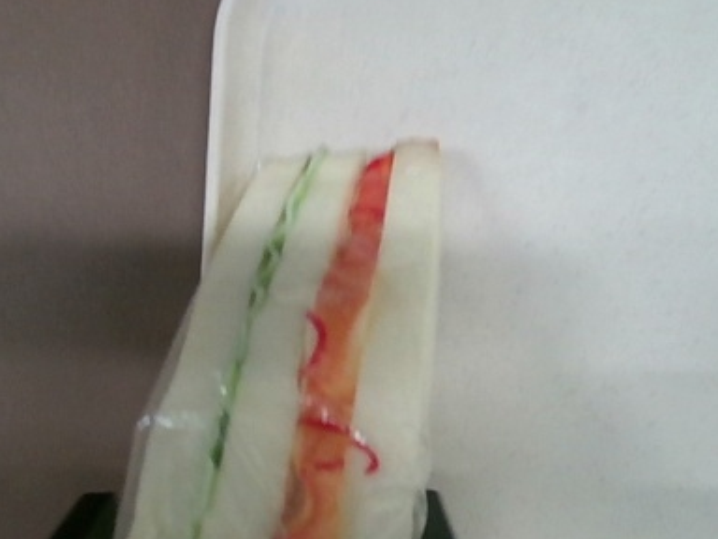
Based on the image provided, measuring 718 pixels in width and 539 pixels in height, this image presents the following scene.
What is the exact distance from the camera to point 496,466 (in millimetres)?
199

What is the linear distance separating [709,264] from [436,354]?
0.252 feet

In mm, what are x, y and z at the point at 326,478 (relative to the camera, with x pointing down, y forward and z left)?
(34, 117, 5)

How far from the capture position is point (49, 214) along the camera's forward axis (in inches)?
8.06

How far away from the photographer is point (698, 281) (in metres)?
0.194

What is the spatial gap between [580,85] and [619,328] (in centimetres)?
6.6

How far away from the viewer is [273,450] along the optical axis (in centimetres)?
12.0

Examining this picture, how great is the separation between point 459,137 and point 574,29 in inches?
1.64

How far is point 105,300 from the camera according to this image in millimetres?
205

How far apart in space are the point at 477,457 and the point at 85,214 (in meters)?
0.129

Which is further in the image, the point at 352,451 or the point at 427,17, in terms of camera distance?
the point at 427,17

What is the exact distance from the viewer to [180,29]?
7.87 inches

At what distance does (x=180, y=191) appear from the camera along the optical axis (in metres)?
0.202

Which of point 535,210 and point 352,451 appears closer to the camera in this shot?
point 352,451

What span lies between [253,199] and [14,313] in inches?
3.28

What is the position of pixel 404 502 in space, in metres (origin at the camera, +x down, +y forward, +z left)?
(0.038, 0.116, -0.007)

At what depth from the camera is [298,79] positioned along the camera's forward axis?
197 mm

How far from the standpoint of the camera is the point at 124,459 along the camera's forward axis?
8.11 inches

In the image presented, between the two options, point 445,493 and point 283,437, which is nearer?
point 283,437

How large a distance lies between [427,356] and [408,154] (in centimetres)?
6.8

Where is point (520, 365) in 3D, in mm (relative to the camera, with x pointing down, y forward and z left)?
(26, 198, -44)
